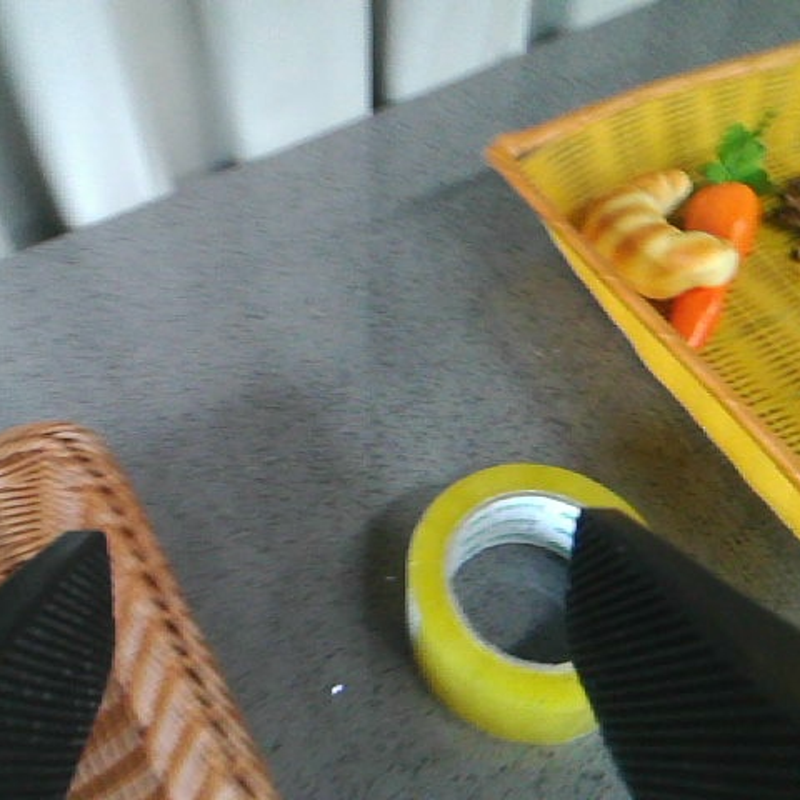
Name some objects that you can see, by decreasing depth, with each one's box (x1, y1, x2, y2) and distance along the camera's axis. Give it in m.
orange toy carrot: [670, 117, 772, 348], 0.474 m
toy croissant: [582, 168, 738, 300], 0.473 m
yellow tape roll: [407, 463, 640, 745], 0.306 m

